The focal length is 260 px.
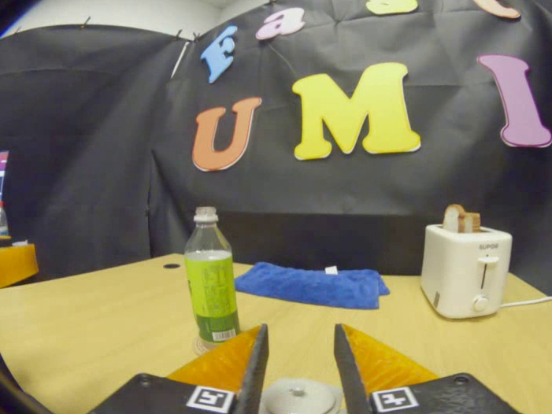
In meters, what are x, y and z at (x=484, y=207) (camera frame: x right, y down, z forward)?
(0.493, -0.006, 0.443)

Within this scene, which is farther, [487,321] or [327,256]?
[327,256]

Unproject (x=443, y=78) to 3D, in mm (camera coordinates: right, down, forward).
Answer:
(434, -407, 474)

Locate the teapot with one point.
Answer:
(300,407)

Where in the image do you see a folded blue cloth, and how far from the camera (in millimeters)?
(313,286), 529 millimeters

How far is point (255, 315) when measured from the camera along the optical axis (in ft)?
1.353

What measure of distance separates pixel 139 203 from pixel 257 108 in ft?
2.272

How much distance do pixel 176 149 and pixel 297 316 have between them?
927 millimetres

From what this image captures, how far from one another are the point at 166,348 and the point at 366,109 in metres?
0.753

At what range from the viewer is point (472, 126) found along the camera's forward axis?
436mm

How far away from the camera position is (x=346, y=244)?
0.647 meters

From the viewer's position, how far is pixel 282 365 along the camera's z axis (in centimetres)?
25.3

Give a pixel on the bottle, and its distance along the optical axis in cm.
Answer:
(211, 286), 25.9 cm

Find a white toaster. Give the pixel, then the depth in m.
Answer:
(465, 270), 0.296 m

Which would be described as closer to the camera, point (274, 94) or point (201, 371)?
point (201, 371)

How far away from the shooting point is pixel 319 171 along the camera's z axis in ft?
2.281

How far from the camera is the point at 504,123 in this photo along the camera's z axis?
0.374 metres

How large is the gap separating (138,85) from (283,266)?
3.588 feet

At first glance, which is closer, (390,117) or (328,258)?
(390,117)

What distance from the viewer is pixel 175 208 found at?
1018mm

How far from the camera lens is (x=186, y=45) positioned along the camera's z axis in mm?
1143
